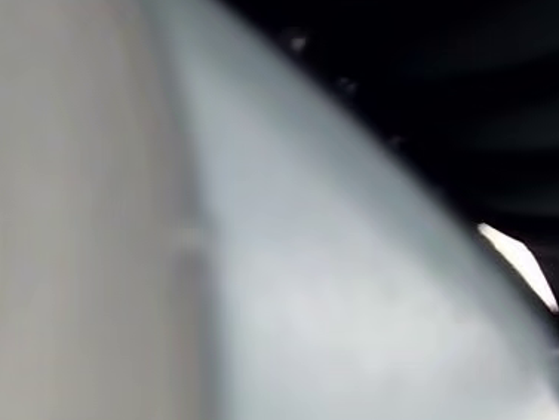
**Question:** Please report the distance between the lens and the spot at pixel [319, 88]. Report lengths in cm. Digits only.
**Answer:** 6.3

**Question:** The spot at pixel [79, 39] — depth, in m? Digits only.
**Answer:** 0.045

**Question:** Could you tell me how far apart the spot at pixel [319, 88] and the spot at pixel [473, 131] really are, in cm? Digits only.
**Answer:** 2.1

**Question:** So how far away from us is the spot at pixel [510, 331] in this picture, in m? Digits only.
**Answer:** 0.071

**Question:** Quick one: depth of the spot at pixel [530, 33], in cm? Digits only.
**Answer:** 5.3

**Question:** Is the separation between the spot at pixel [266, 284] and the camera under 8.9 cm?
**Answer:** Yes.

